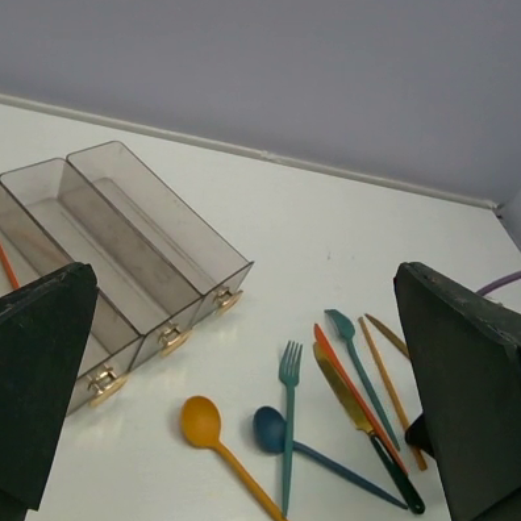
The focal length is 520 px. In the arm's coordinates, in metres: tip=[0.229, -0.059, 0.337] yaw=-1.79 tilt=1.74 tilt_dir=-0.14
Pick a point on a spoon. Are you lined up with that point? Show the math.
Spoon: at (200, 416)
Where the gripper would land if lowered straight down: below the image
Error right in the image ≈ 0.078 m
Error up in the image ≈ 0.131 m
Image right, in the arm's axes = (cos(yaw), sin(yaw)) = (cos(-1.79), sin(-1.79)) = (-0.217, -0.976)
Image up, in the arm's axes = (-sin(yaw), cos(yaw)) = (0.976, -0.217)
Move = error right × image right + error up × image up = 0.078 × (-0.217, -0.976) + 0.131 × (0.976, -0.217) = (0.111, -0.105) m
New position = tip + move = (0.229, -0.059) + (0.111, -0.105) = (0.340, -0.164) m
Distance to move = √(0.111² + (-0.105)²) = 0.153 m
Lined up (within 0.02 m)? 0.153 ≥ 0.02, so no
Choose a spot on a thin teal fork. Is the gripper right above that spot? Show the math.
Thin teal fork: at (291, 361)
Where the gripper would land if lowered straight down: below the image
Error right in the image ≈ 0.175 m
Error up in the image ≈ 0.220 m
Image right, in the arm's axes = (cos(yaw), sin(yaw)) = (cos(-1.79), sin(-1.79)) = (-0.217, -0.976)
Image up, in the arm's axes = (-sin(yaw), cos(yaw)) = (0.976, -0.217)
Move = error right × image right + error up × image up = 0.175 × (-0.217, -0.976) + 0.220 × (0.976, -0.217) = (0.177, -0.219) m
New position = tip + move = (0.229, -0.059) + (0.177, -0.219) = (0.406, -0.278) m
Distance to move = √(0.177² + (-0.219)²) = 0.282 m
Lined up (within 0.02 m)? 0.282 ≥ 0.02, so no
